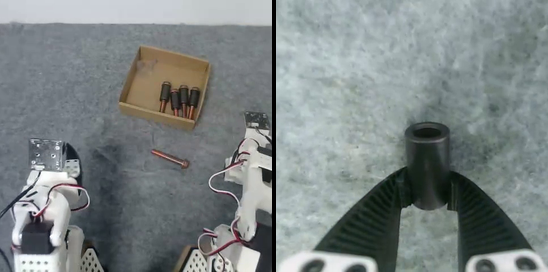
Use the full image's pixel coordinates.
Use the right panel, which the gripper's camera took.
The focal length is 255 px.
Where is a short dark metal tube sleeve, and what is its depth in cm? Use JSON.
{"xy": [428, 161], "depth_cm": 10.3}
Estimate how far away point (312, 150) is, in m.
0.12
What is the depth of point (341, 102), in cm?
11.6
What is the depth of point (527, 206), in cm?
13.0
